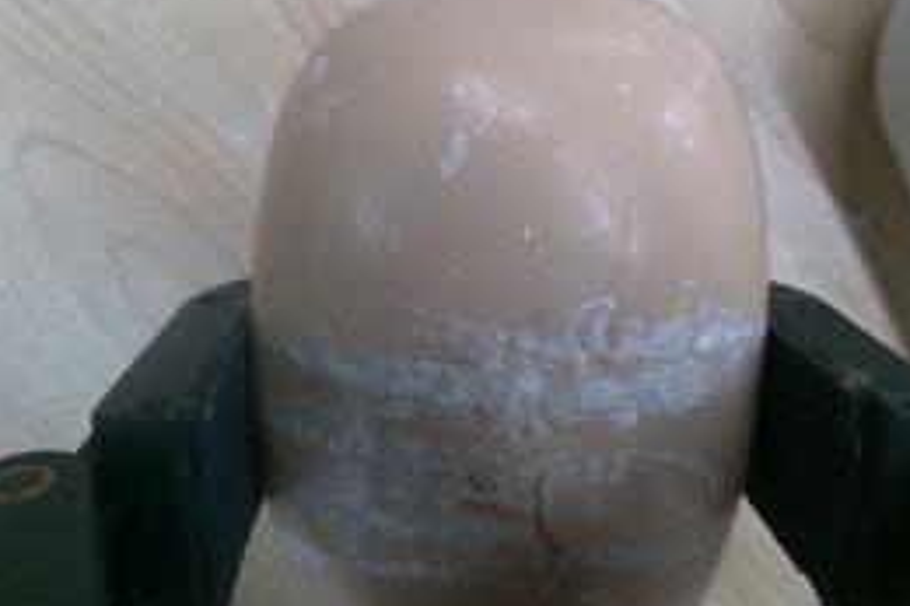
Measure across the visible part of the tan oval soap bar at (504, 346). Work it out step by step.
Physical size ≈ 5.5 cm
Edges: (257, 346), (761, 346)
Size in pixels = 761 - 257 = 504 px
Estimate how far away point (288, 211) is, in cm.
7.9
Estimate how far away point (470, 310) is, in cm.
7.3
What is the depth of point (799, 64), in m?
0.130
